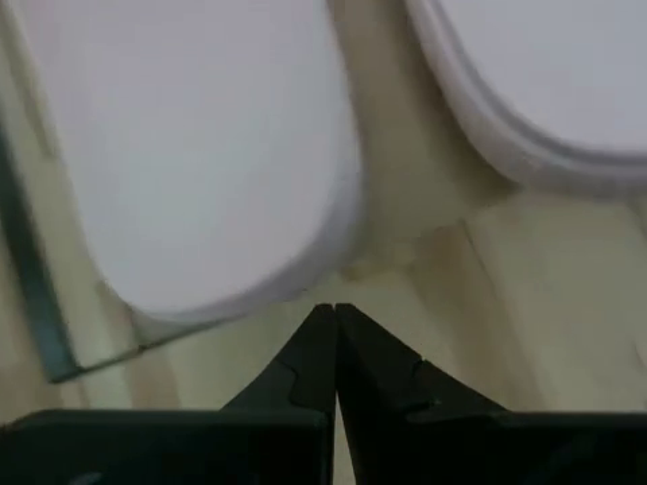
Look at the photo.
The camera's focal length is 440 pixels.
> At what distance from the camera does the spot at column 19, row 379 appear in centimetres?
about 32.8 cm
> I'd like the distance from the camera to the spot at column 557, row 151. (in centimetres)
about 8.2 cm
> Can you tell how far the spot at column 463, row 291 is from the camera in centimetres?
about 25.5 cm
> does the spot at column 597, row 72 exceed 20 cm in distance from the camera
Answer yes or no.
no
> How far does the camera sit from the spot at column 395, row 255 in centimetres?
about 26.3 cm
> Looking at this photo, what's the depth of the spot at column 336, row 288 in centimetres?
about 27.0 cm
